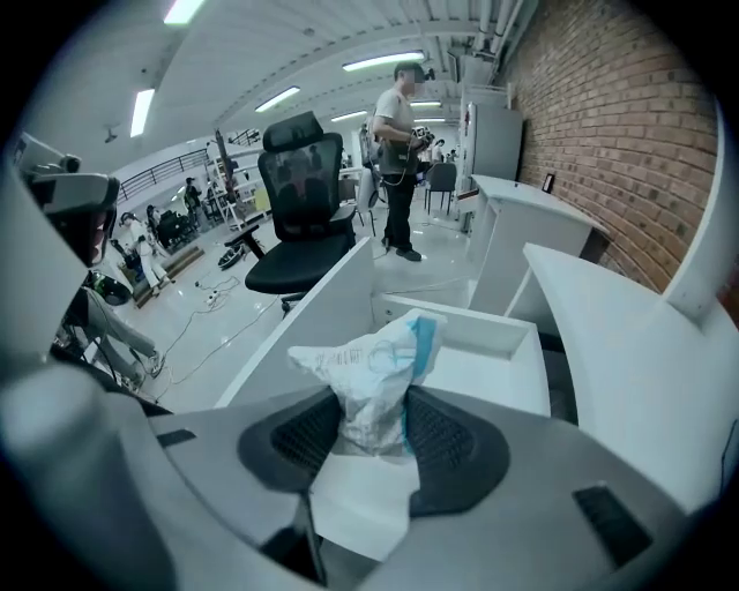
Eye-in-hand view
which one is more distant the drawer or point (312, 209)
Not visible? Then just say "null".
point (312, 209)
